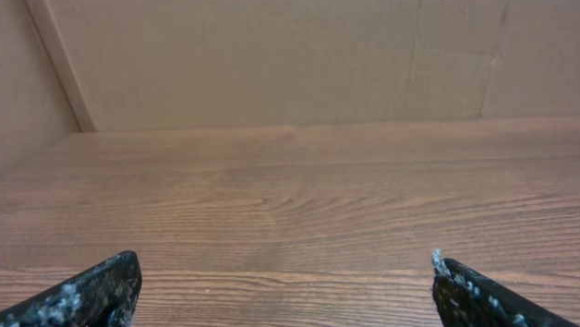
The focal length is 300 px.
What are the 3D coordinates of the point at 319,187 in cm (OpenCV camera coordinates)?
(4.1, 3.3, 42.5)

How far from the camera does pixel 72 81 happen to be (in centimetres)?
62.5

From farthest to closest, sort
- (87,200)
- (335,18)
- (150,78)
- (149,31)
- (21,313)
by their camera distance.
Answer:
(150,78) > (149,31) > (335,18) > (87,200) > (21,313)

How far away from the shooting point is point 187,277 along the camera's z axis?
1.003 ft

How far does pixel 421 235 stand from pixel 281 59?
39.7 centimetres

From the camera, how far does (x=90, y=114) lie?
659 mm

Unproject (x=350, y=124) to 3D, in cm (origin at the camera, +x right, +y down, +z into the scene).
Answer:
(12.2, -7.9, 60.7)

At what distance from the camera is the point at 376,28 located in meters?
0.528

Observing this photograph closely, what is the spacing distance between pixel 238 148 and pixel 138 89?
0.263 meters

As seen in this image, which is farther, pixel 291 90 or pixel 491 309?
pixel 291 90

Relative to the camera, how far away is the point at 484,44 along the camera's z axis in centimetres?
52.8

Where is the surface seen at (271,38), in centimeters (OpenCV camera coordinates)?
(-3.5, -22.9, 54.9)

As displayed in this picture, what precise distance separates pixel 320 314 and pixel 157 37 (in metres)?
0.553

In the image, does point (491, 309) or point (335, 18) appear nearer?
point (491, 309)

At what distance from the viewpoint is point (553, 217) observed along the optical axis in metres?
0.338

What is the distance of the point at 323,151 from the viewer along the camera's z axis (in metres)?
0.517

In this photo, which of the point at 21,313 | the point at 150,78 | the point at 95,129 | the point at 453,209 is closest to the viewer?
the point at 21,313

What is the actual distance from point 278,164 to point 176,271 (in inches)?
9.02

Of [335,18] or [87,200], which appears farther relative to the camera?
[335,18]

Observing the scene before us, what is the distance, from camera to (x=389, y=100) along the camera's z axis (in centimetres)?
59.0

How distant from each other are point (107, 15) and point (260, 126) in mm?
348

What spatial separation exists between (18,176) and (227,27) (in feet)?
1.476

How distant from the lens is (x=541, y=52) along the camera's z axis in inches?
20.75
